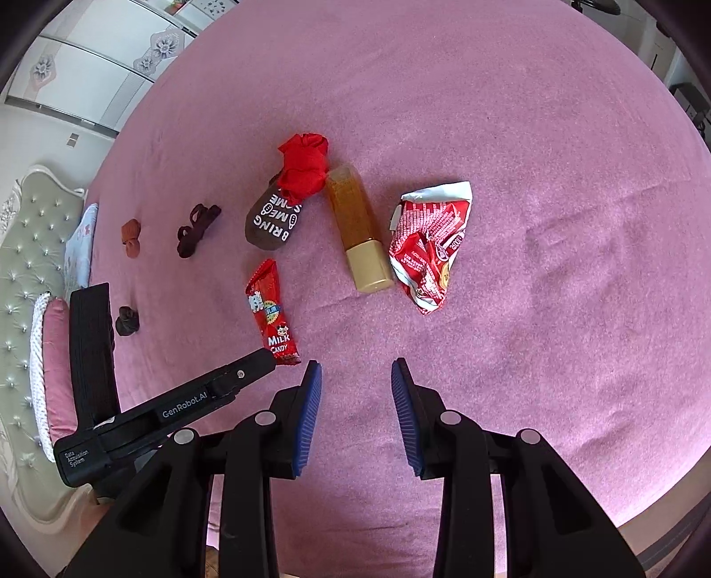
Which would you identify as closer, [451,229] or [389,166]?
[451,229]

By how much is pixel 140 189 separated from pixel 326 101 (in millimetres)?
594

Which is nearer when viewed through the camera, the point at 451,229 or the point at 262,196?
the point at 451,229

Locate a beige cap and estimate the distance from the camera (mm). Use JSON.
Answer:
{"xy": [369, 267], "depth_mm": 213}

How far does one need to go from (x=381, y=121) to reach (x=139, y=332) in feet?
1.973

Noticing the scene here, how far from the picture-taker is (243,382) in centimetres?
15.9

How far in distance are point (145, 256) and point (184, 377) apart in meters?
0.296

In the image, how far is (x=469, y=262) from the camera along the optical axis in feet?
0.668

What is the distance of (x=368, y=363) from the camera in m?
0.235

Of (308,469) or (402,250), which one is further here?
(308,469)

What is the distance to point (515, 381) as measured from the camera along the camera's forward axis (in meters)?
0.180

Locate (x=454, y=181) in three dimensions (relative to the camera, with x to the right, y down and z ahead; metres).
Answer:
(0.088, -0.101, 0.211)

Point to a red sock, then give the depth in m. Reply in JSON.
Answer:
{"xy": [305, 169], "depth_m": 0.231}

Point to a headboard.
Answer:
(22, 266)

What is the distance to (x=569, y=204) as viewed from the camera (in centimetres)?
16.5

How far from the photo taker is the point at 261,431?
0.237ft

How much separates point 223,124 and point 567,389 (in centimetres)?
59.0

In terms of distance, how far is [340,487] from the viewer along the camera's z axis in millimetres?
235

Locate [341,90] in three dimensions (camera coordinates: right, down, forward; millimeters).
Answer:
(-15, -259, 271)

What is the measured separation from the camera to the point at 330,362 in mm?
252
